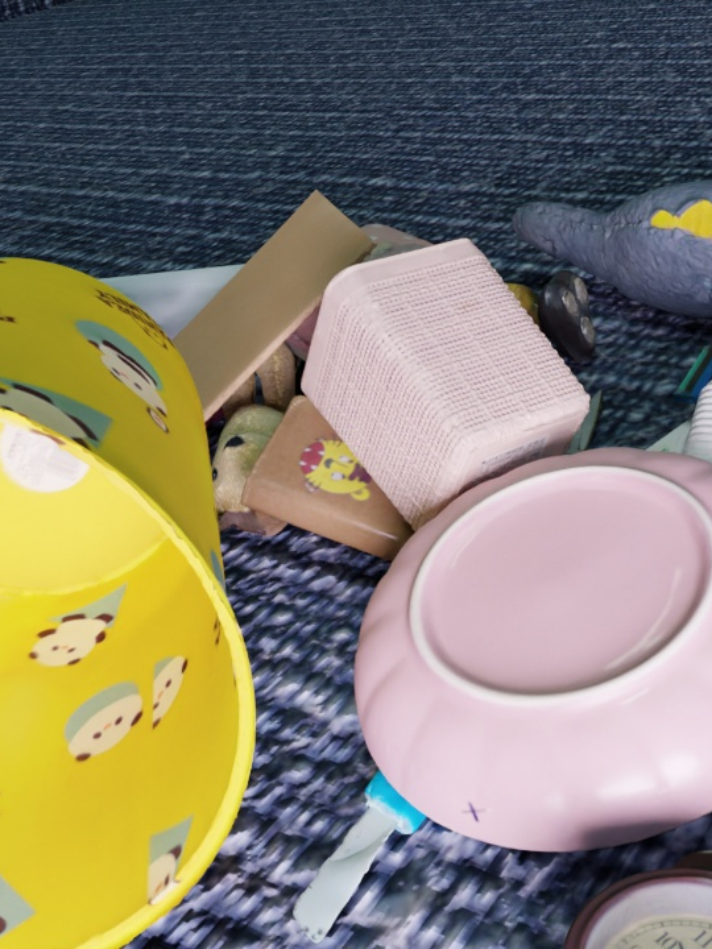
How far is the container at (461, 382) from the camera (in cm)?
58.3
